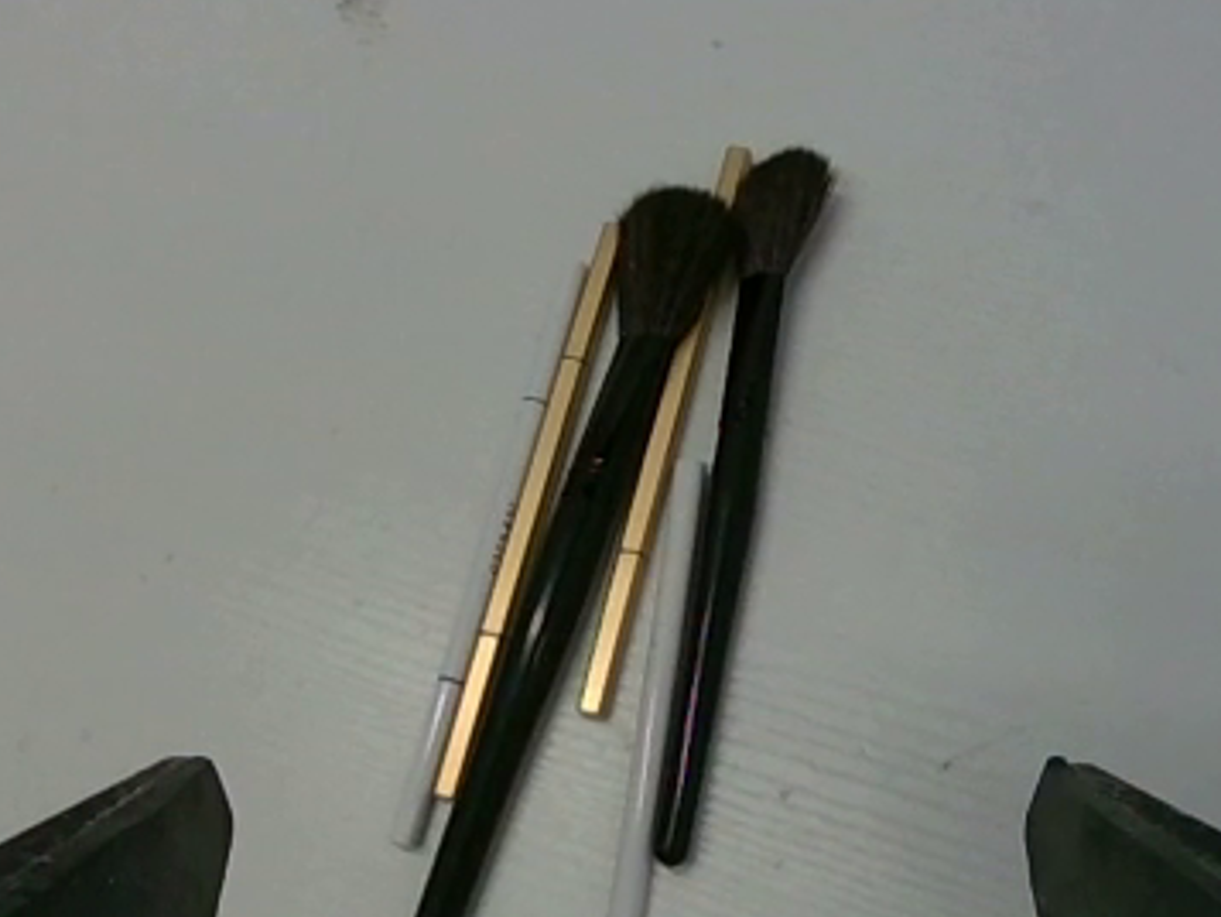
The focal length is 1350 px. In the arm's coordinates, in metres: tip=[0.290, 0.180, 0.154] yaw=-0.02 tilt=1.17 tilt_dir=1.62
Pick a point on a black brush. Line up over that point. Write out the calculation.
Black brush: pixel (678, 230)
Spot straight below the gripper: (748, 906)
Gap right in the image ≈ -0.010 m
Gap up in the image ≈ 0.159 m
Image right, in the arm's axes = (cos(yaw), sin(yaw)) = (cos(-0.02), sin(-0.02)) = (1.000, -0.020)
Image up, in the arm's axes = (-sin(yaw), cos(yaw)) = (0.020, 1.000)
Move = gap right × image right + gap up × image up = -0.010 × (1.000, -0.020) + 0.159 × (0.020, 1.000) = (-0.007, 0.159) m
New position = tip + move = (0.290, 0.180) + (-0.007, 0.159) = (0.283, 0.339) m
Length of the move = √((-0.007)² + 0.159²) = 0.159 m
Lined up already (within 0.02 m)? 0.159 ≥ 0.02, so no
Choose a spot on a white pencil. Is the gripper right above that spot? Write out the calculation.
White pencil: pixel (672, 590)
Spot straight below the gripper: (748, 906)
Gap right in the image ≈ -0.015 m
Gap up in the image ≈ 0.073 m
Image right, in the arm's axes = (cos(yaw), sin(yaw)) = (cos(-0.02), sin(-0.02)) = (1.000, -0.020)
Image up, in the arm's axes = (-sin(yaw), cos(yaw)) = (0.020, 1.000)
Move = gap right × image right + gap up × image up = -0.015 × (1.000, -0.020) + 0.073 × (0.020, 1.000) = (-0.014, 0.073) m
New position = tip + move = (0.290, 0.180) + (-0.014, 0.073) = (0.276, 0.253) m
Length of the move = √((-0.014)² + 0.073²) = 0.074 m
Lined up (within 0.02 m)? 0.074 ≥ 0.02, so no
